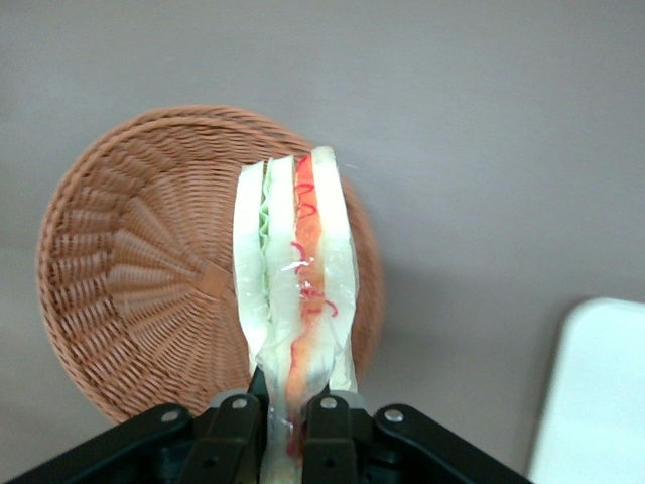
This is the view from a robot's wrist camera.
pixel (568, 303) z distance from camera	14 inches
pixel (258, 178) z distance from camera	7 inches
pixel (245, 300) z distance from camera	6 inches
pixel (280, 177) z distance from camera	7 inches
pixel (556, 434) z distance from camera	14 inches
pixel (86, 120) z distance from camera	15 inches
